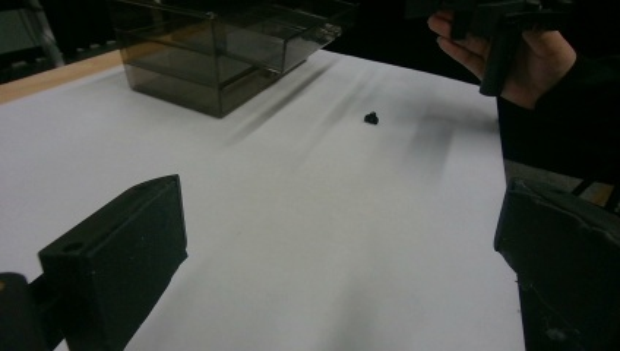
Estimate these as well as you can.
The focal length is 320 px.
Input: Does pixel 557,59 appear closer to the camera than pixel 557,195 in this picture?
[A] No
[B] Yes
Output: [A]
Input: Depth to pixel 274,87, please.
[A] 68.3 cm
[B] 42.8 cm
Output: [B]
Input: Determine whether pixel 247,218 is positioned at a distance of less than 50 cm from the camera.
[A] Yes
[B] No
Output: [A]
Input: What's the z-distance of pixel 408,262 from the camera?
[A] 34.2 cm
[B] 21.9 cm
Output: [B]
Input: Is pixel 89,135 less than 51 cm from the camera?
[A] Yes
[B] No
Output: [A]
